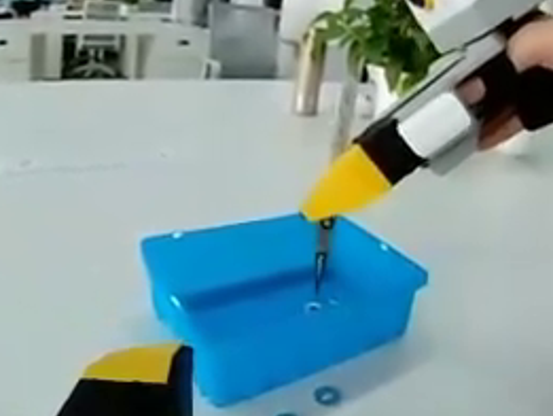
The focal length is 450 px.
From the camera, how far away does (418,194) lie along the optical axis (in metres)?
0.57

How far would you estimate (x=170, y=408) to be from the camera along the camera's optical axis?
8.8 cm

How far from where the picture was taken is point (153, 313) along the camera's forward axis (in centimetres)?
32.5

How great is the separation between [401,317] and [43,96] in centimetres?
87.3

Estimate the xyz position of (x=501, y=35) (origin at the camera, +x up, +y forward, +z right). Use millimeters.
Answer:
(85, 189, 110)

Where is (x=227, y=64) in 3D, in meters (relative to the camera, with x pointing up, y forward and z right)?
(0.843, 2.602, -0.318)

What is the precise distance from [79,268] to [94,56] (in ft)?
15.06

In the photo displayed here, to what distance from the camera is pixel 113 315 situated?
1.037 feet

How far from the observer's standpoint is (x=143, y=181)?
0.54m

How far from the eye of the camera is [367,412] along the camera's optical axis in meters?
0.25

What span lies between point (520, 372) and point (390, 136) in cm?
20.2

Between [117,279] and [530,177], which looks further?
[530,177]

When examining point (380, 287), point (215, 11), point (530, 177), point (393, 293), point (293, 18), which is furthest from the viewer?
point (293, 18)

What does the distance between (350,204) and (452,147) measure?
0.194ft

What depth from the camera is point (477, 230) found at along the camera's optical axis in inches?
18.80

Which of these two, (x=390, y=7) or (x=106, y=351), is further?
(x=390, y=7)

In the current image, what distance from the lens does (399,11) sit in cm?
69.1
